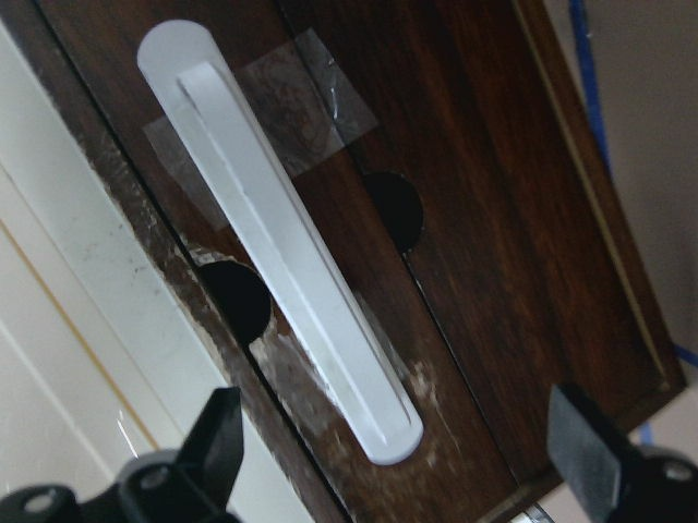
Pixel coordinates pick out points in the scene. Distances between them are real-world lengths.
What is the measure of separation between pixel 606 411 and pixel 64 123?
0.29 meters

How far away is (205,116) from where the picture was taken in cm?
19.0

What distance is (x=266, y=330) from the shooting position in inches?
8.55

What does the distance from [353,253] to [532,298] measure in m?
0.10

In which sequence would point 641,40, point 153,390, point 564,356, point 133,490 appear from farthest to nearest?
point 564,356, point 153,390, point 641,40, point 133,490

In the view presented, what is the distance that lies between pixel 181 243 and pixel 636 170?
8.05 inches

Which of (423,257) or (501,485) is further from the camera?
(501,485)

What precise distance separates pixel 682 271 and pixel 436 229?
12.0 centimetres

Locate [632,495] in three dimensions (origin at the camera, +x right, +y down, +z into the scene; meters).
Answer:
(0.050, 0.043, 0.092)

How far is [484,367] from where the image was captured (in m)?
0.25

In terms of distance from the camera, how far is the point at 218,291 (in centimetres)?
21.1

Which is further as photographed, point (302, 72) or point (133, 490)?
point (302, 72)

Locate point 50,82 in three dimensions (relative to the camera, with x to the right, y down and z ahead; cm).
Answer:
(-11.3, -6.6, 18.8)

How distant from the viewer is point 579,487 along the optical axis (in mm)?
119

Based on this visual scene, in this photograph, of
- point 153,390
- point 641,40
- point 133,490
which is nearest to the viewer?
point 133,490

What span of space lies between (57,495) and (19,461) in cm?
16.2

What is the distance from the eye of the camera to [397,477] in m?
0.24

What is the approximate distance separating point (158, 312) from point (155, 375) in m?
0.03

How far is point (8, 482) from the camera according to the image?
0.712 feet

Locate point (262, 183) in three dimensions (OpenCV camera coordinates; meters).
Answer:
(-0.037, -0.030, 0.199)

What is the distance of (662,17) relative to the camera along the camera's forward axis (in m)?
0.18

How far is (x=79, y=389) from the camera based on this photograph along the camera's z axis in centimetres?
21.6
